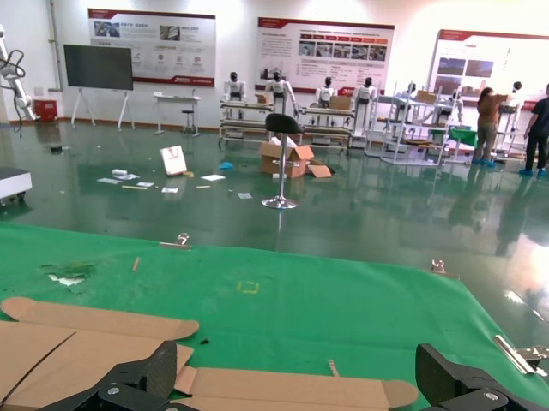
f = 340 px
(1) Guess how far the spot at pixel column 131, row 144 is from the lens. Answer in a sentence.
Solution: The estimated depth of the spot at pixel column 131, row 144 from the camera is 4916 millimeters.
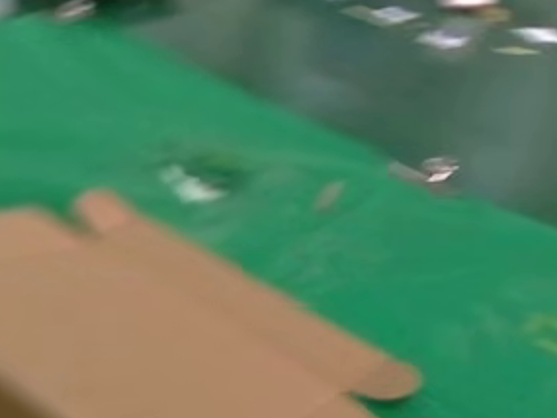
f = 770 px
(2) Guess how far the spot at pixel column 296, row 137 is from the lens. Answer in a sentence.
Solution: The estimated depth of the spot at pixel column 296, row 137 from the camera is 813 millimeters.
